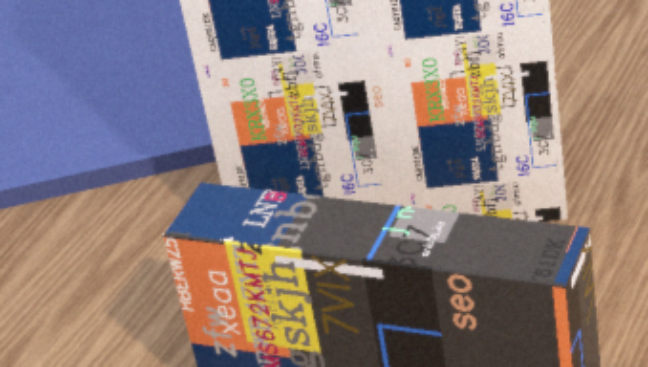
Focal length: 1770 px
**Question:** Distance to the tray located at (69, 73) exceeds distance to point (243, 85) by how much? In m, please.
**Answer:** 0.21

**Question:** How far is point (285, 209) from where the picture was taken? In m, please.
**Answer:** 0.73

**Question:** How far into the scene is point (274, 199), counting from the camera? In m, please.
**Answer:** 0.73

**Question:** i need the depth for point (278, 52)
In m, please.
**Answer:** 0.79

